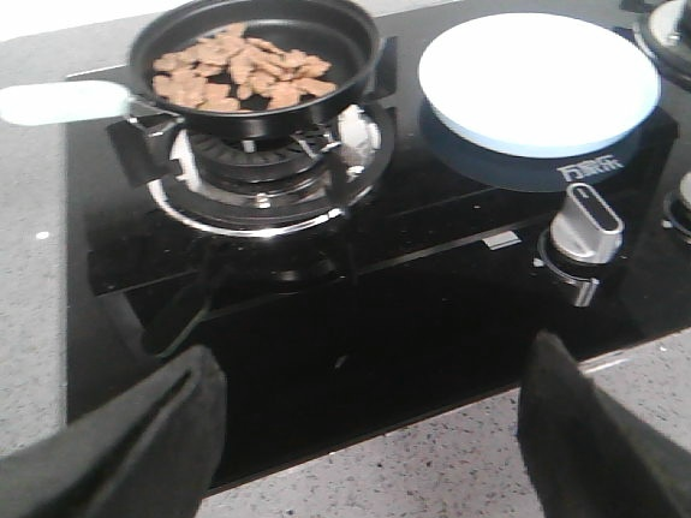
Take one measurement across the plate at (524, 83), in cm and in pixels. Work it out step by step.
Real size ≈ 18.6 cm
Opposite edges: (421, 85), (660, 85)
Apparent size = 660 - 421 = 239 px
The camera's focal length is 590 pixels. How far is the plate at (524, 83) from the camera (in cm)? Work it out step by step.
Distance from the camera = focal length * real size / apparent size = 590 * 18.6 / 239 = 45.9 cm
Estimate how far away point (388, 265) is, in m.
0.377
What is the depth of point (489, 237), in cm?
39.0
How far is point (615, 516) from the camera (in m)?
0.081
